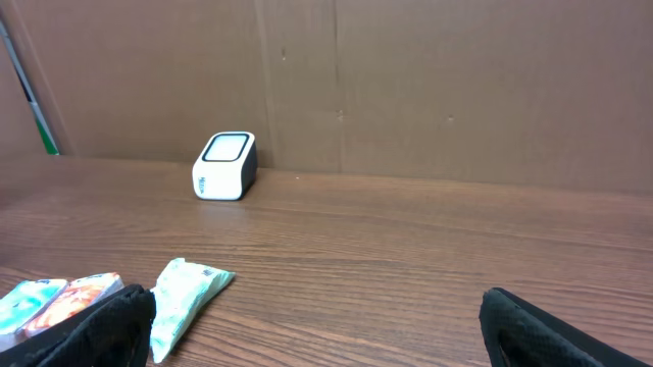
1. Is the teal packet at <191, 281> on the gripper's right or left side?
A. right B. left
B
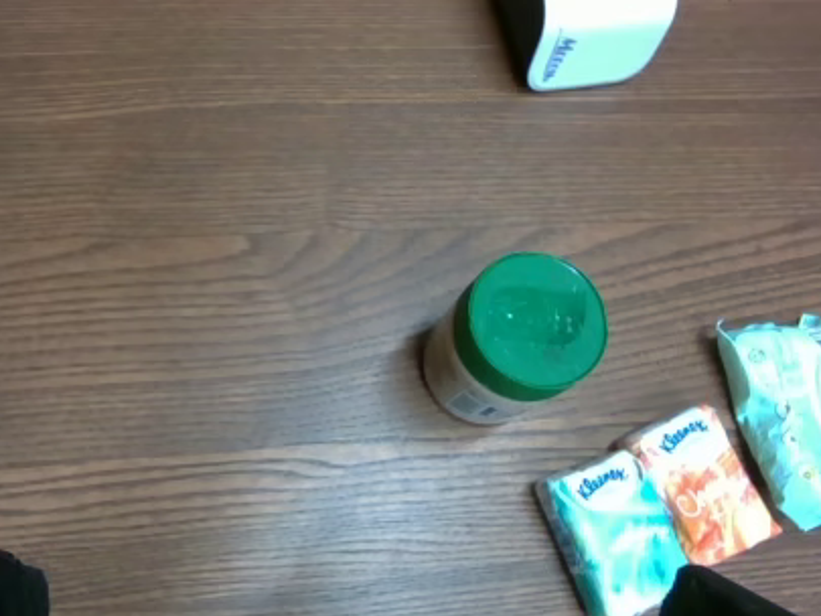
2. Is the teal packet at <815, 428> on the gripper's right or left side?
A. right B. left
A
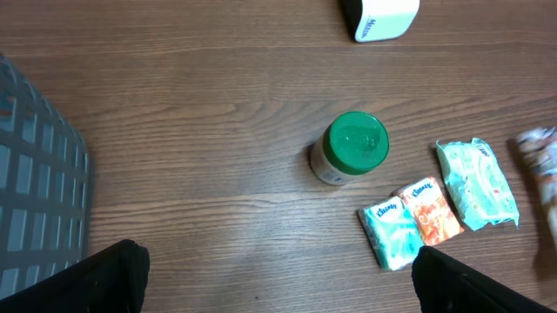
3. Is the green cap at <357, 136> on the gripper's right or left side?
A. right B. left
A
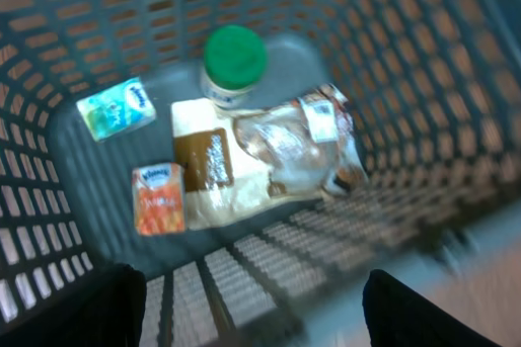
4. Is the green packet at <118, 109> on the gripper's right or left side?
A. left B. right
A
